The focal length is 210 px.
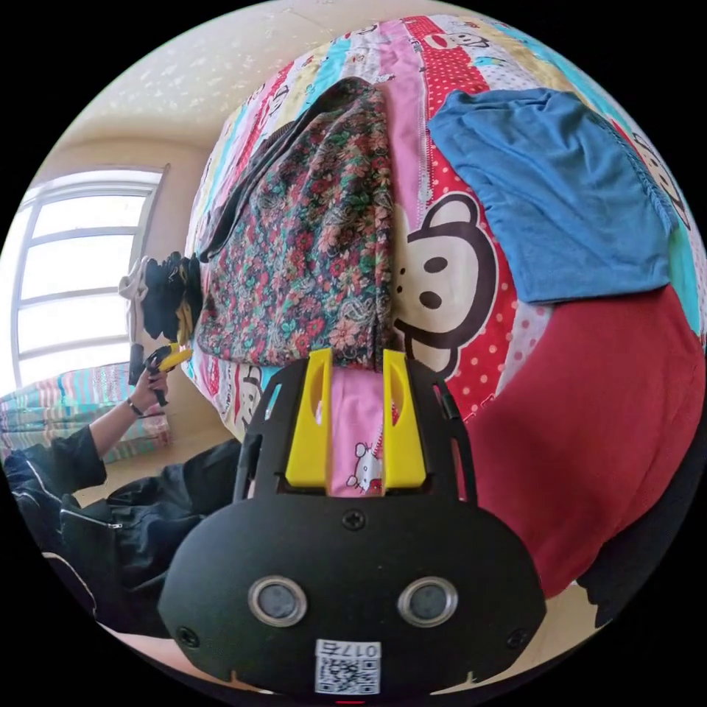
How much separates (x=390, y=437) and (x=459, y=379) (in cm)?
11.9

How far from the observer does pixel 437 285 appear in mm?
165

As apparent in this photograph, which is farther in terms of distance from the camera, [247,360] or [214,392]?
[214,392]

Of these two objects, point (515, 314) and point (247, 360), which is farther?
point (247, 360)

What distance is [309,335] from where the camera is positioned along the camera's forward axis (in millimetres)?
225

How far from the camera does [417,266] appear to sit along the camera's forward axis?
173 mm

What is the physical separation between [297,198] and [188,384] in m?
1.422

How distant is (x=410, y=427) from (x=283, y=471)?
0.049m

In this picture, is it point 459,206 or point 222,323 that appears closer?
point 459,206

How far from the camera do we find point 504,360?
0.141m

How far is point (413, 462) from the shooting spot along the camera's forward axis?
2.52 inches

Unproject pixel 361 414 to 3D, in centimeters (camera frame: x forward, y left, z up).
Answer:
(23.1, -1.0, -5.9)

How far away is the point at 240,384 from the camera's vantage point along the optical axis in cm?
39.7

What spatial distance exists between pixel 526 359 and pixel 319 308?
0.203 metres

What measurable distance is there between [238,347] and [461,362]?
0.351 m

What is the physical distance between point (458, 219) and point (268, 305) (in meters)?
0.263

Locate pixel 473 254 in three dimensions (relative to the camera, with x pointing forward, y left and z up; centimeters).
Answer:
(14.1, -10.1, 9.0)

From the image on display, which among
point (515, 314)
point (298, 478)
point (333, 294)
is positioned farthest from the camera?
point (333, 294)

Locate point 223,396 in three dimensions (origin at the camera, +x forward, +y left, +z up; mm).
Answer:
(461, 329, -87)

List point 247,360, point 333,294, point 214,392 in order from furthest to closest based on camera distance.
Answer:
point 214,392 > point 247,360 > point 333,294

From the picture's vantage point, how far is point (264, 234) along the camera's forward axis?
27.4 cm

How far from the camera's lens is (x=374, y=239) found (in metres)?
0.182

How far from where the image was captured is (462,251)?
0.146m
